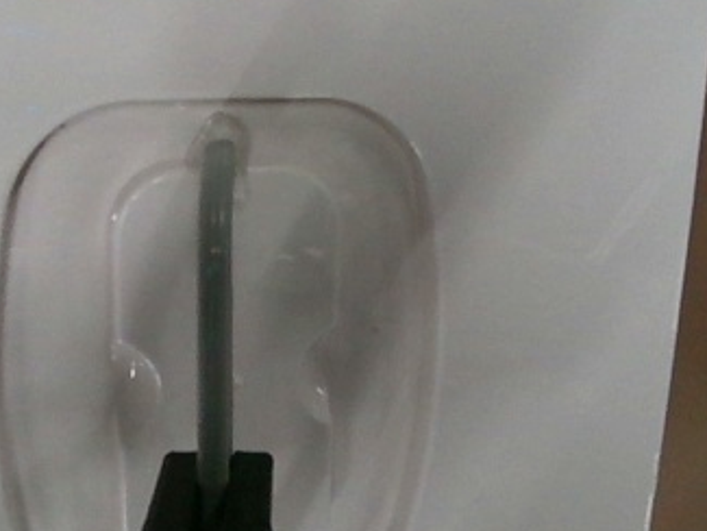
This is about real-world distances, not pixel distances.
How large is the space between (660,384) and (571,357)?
2.3 centimetres

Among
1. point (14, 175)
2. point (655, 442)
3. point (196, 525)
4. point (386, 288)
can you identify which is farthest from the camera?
point (655, 442)

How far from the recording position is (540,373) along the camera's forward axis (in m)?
0.195

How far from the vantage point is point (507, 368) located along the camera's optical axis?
7.62 inches

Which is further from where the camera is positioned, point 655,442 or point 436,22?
point 655,442

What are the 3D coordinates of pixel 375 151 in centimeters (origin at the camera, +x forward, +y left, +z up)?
(17.5, -0.4, 2.4)

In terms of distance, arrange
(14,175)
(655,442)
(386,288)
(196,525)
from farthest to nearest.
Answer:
(655,442)
(386,288)
(14,175)
(196,525)

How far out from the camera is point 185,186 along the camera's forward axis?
0.170 metres

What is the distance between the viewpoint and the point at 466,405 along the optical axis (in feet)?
0.638

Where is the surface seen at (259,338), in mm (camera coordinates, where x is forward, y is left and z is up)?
(185, 21, -16)

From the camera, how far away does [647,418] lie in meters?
0.204

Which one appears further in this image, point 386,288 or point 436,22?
point 386,288

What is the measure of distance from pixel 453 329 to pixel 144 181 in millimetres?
74

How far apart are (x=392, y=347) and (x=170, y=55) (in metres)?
0.079

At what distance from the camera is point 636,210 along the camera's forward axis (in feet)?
0.612

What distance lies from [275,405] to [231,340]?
0.071 ft

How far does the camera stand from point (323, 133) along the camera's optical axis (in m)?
0.174

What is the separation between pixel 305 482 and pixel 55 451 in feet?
0.184

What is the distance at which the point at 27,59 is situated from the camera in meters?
0.156

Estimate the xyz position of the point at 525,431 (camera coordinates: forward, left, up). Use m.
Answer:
(0.199, -0.038, -0.037)

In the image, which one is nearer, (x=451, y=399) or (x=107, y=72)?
(x=107, y=72)

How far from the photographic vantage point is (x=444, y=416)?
194 millimetres
